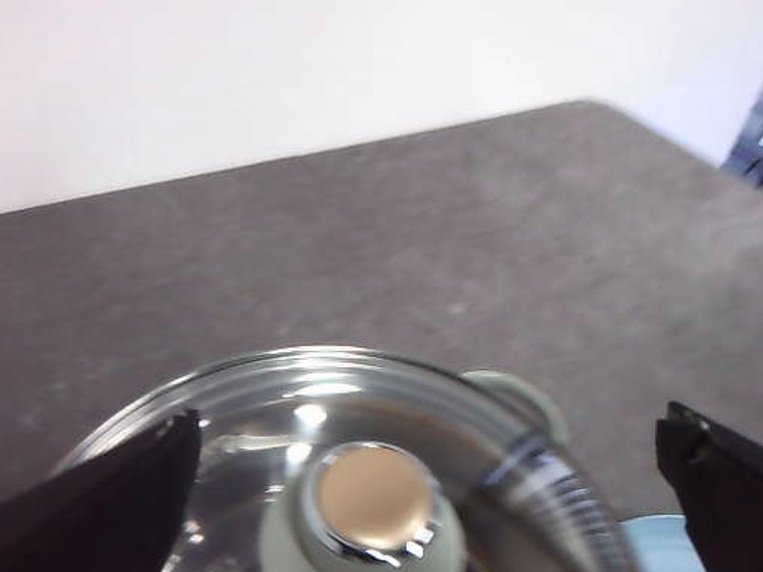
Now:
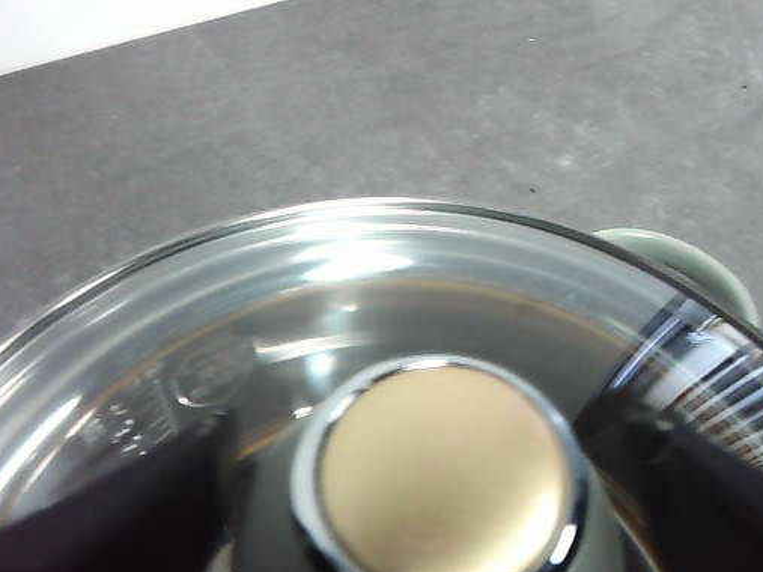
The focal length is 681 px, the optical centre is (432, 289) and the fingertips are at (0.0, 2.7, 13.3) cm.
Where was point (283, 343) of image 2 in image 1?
[265, 440]
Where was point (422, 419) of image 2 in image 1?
[364, 473]
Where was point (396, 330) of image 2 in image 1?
[342, 431]
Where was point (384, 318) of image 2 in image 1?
[334, 423]
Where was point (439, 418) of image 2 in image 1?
[373, 473]
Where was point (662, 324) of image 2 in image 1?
[520, 445]
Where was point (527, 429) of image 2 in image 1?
[416, 481]
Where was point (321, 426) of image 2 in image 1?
[316, 471]
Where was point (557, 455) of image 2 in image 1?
[429, 493]
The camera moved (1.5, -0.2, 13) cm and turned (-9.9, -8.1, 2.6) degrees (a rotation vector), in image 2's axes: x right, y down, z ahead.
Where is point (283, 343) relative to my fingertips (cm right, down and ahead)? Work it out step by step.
In image 1: (265, 440)
Lens distortion: small
With the camera's turn undone = (265, 440) rotated by (9.9, 8.1, -2.6) degrees = (371, 323)
Parallax in x = 371 - 283 = 88 px
Pixels from centre = 371 - 432 = -61 px
Depth = (focal length × move right - pixels from centre × move ahead) / parallax = (681 × 1.5 - (-61) × 13) / 88 = (1021.5 - (-793)) / 88 = 1814.5 / 88 = 20.6 cm
Right of the camera = (x - centre x) × depth / focal length = (283 - 432) × 20.6 / 681 = -4.5 cm
Down from the camera = (y - centre y) × depth / focal length = (343 - 289) × 20.6 / 681 = 1.6 cm
From the fingertips = (right, down, depth) - fingertips = (-4.5, 1.6, 20.6) - (0.0, 2.7, 13.3) = (-4.5, -1.1, 7.3) cm
Between the fingers? no
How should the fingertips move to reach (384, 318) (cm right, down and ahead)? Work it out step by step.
In image 1: (334, 423)
Lens distortion: small
With the camera's turn undone = (334, 423) rotated by (9.9, 8.1, -2.6) degrees = (435, 305)
Parallax in x = 435 - 384 = 51 px
Pixels from centre = 435 - 432 = 3 px
Depth = (focal length × move right - pixels from centre × move ahead) / parallax = (681 × 1.5 - 3 × 13) / 51 = (1021.5 - 39) / 51 = 982.5 / 51 = 19.3 cm
Right of the camera = (x - centre x) × depth / focal length = (384 - 432) × 19.3 / 681 = -1.4 cm
Down from the camera = (y - centre y) × depth / focal length = (318 - 289) × 19.3 / 681 = 0.8 cm
From the fingertips = (right, down, depth) - fingertips = (-1.4, 0.8, 19.3) - (0.0, 2.7, 13.3) = (-1.4, -1.9, 6.0) cm
Between the fingers? no
